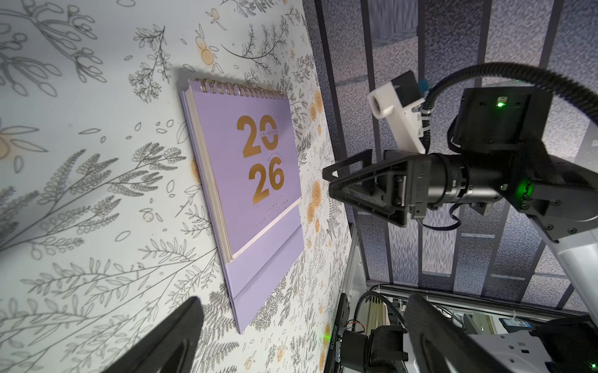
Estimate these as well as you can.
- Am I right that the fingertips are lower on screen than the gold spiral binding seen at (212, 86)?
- Yes.
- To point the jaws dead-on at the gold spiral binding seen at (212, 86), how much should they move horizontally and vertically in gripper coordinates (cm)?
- The gripper should go 7.9 cm to the left and 7.8 cm up.
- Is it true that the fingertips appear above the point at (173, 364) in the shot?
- Yes.
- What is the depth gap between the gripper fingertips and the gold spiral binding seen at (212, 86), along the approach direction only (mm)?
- 140 mm more.
